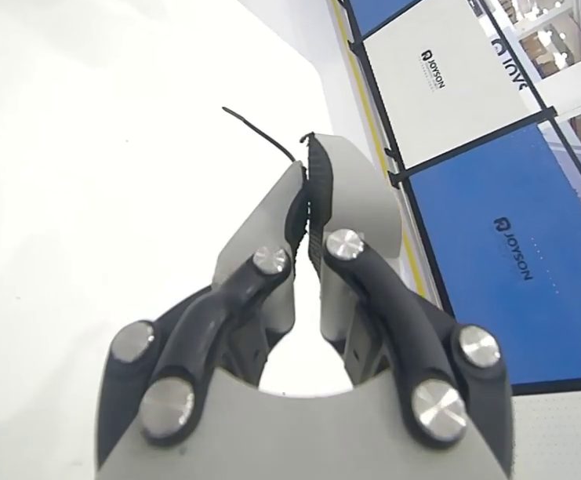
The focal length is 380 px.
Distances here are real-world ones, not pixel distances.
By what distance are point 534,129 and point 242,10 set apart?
2.14m

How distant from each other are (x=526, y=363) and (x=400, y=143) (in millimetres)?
1545

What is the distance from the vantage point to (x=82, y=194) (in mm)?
272

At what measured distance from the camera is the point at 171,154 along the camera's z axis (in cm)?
34.4

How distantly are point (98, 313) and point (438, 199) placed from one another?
7.872 feet

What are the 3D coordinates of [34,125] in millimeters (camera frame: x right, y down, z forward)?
(-184, -85, 255)

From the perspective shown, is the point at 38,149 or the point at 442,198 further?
the point at 442,198

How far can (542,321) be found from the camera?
76.46 inches

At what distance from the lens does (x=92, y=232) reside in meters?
0.27

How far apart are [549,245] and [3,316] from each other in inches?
92.20

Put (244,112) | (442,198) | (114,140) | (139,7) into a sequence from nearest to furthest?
(114,140)
(139,7)
(244,112)
(442,198)

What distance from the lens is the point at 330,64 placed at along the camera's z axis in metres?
2.32

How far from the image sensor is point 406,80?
2485 mm

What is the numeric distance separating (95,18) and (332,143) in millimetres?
335

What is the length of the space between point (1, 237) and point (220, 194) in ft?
0.62

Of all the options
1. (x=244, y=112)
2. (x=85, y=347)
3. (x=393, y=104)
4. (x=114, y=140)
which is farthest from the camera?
(x=393, y=104)

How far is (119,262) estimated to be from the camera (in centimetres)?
28.2

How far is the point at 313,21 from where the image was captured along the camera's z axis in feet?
7.53

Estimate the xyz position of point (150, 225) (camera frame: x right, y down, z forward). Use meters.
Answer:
(-0.115, -0.016, 0.309)

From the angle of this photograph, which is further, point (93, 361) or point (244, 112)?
point (244, 112)

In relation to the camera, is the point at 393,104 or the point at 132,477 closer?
the point at 132,477

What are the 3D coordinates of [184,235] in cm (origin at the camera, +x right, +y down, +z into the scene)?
(-9.2, -0.8, 33.3)

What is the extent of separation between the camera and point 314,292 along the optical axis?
0.45 metres
